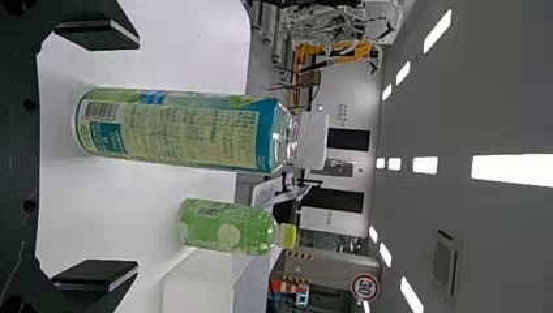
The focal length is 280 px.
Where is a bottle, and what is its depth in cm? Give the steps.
Position in the image: (219, 226)
Edge pixels: (176, 219), (296, 238)
Size in pixels = sqrt((296 - 176)**2 + (238 - 219)**2) = 121 px
True size ~ 15.8 cm
Depth = focal length * true size / size in pixels = 280 * 15.8 / 121 = 36.6 cm
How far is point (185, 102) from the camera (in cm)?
19.4
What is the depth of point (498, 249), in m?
2.801
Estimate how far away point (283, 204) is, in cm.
161.0
